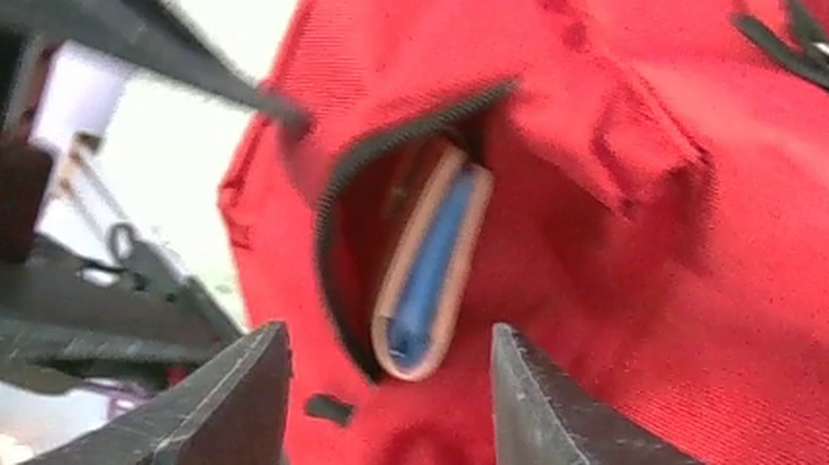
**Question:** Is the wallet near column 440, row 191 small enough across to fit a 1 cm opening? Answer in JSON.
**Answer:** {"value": false}

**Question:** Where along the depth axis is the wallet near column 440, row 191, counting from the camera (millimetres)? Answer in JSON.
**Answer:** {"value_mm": 257}

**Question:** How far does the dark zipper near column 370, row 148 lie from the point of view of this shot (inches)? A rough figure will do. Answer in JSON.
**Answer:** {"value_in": 9}

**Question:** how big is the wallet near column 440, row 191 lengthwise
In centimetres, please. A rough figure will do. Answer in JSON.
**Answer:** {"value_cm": 8}

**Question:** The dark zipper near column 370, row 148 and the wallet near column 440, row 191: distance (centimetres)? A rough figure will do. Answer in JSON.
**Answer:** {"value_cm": 3}

